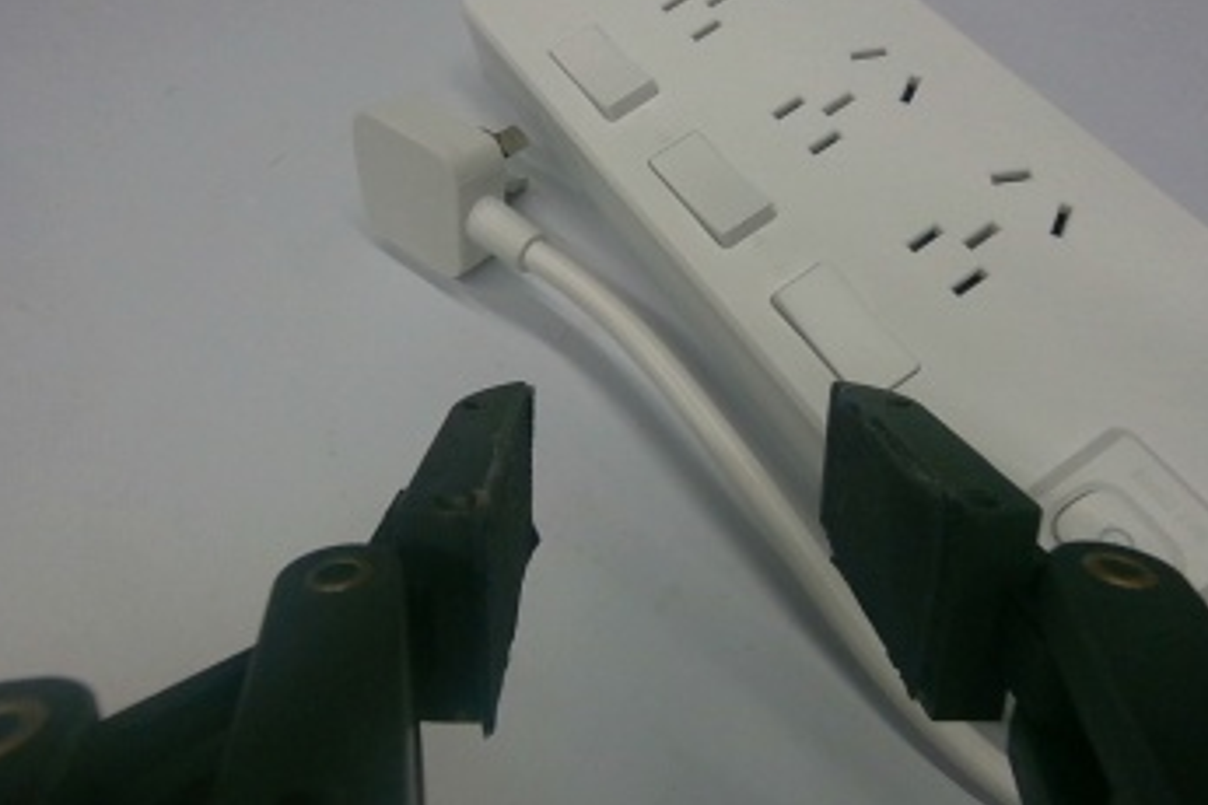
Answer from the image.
Suppose the plug and the power strip swapped spots. In the image, which side of the plug would the power strip then be on: left or right?
left
Counting pixel columns from the left edge, does the switch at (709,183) sit in a lower-numbered column than the plug?
no
Sweeping your eyes across the image from left to right, which do you reach first, the switch or the power strip?
the switch
